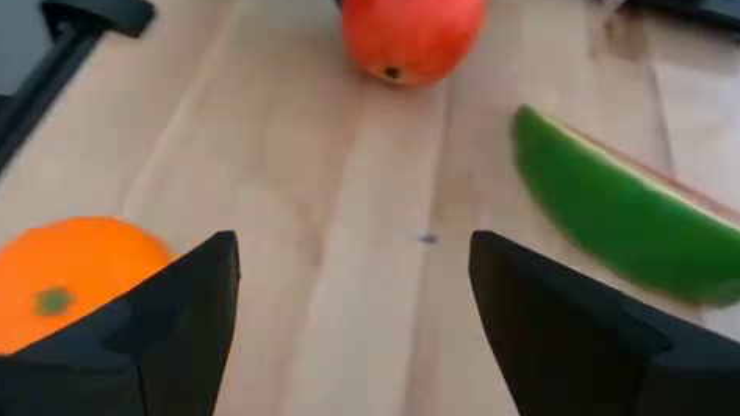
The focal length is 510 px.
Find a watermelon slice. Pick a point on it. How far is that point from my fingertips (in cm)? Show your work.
Where the fingertips would meet: at (366, 250), depth ≈ 10.9 cm
Watermelon slice: at (645, 216), depth ≈ 23.2 cm
Ahead = object depth − fingertip depth = 23.2 − 10.9 = 12.3 cm
Right of the fingertips ≈ 14.0 cm
Down from the fingertips ≈ 0.6 cm
Distance = √(ahead² + right² + down²) = √(12.3² + 14.0² + 0.6²) = 18.6 cm
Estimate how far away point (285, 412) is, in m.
0.19
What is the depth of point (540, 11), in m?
0.36
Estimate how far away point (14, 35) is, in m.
1.21
